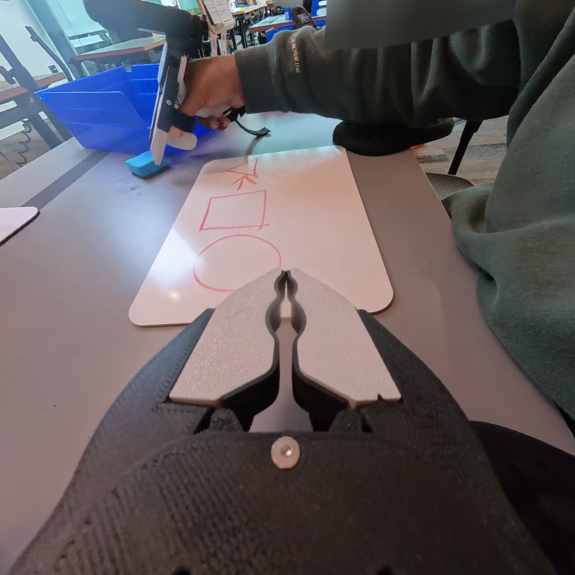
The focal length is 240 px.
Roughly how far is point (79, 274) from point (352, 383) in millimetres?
314

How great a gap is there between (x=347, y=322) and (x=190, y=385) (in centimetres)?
5.6

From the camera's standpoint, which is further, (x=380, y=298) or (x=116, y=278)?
(x=116, y=278)

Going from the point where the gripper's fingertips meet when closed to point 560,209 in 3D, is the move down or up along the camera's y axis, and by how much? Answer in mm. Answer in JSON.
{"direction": "up", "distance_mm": 42}

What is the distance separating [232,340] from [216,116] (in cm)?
42.6

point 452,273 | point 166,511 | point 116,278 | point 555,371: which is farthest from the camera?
point 116,278

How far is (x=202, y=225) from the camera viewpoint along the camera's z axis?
291mm

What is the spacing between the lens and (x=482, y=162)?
1.71 meters

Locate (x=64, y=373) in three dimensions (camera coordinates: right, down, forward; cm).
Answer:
(-17.3, 6.7, 18.7)

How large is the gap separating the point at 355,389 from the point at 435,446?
0.02m

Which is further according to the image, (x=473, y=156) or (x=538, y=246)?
(x=473, y=156)

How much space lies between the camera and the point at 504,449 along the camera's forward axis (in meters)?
0.12

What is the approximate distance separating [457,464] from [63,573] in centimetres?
7.2

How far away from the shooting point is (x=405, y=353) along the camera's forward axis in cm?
7.8

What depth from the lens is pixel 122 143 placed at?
46.7cm

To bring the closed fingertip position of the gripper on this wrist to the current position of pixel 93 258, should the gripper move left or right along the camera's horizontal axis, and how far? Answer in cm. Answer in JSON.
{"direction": "left", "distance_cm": 22.2}

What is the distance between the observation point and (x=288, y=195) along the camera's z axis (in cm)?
31.2

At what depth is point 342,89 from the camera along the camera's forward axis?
0.33 m

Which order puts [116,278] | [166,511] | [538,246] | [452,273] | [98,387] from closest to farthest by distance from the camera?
1. [166,511]
2. [538,246]
3. [98,387]
4. [452,273]
5. [116,278]

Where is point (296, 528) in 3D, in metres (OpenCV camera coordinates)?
(0.002, 0.040, 0.040)

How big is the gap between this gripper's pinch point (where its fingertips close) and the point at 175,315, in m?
0.12

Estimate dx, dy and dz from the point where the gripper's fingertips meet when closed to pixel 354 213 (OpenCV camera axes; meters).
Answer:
(0.076, -0.074, 0.127)

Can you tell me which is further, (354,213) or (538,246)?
(354,213)

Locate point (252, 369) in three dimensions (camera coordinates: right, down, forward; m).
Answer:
(-0.010, 0.024, 0.072)

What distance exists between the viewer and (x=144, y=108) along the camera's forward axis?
618 millimetres

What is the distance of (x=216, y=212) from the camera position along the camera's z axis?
1.009ft

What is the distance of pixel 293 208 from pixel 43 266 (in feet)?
0.98
